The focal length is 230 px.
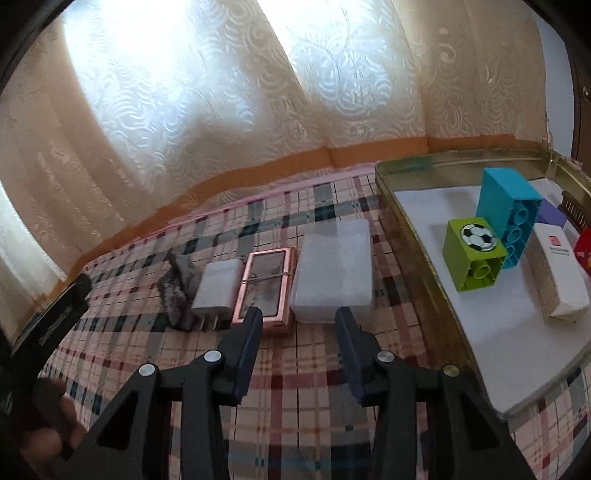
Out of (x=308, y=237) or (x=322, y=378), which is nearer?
(x=322, y=378)

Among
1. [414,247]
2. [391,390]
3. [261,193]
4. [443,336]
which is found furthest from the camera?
[261,193]

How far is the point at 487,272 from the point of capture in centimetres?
10.6

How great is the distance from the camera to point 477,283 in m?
0.115

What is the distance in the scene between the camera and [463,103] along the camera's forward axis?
19.9cm

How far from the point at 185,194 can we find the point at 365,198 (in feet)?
0.872

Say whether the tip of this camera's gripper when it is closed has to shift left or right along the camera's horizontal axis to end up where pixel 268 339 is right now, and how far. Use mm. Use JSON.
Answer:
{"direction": "left", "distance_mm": 22}

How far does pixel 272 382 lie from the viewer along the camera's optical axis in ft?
0.419

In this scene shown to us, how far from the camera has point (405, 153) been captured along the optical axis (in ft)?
0.884

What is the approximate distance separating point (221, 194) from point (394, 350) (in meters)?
0.321

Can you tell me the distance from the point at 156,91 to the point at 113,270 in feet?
1.008

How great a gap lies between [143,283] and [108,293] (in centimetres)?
10.1

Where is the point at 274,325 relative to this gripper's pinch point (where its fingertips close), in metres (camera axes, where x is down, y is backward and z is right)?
(0.010, -0.013, -0.016)

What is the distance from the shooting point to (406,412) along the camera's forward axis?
0.139 feet

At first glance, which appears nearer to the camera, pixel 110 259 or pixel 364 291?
pixel 364 291

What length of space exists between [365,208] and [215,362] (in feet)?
0.665

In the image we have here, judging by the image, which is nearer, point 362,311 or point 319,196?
point 362,311

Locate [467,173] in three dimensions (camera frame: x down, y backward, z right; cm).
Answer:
(-8.4, -17.6, 17.6)

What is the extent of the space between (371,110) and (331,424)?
30.8cm

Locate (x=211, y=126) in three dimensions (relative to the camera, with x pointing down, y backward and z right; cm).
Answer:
(-17.6, -26.0, -11.9)

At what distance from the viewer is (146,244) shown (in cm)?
32.1

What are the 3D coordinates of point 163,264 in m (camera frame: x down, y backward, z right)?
(0.013, -0.262, -0.177)

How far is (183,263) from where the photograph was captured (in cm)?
18.2

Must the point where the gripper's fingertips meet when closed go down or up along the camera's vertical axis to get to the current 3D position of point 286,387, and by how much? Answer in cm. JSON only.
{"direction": "down", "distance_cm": 4.6}

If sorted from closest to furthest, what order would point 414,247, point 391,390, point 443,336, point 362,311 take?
point 391,390, point 443,336, point 414,247, point 362,311

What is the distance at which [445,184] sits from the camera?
187 mm

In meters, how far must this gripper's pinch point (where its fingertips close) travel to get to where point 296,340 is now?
0.027
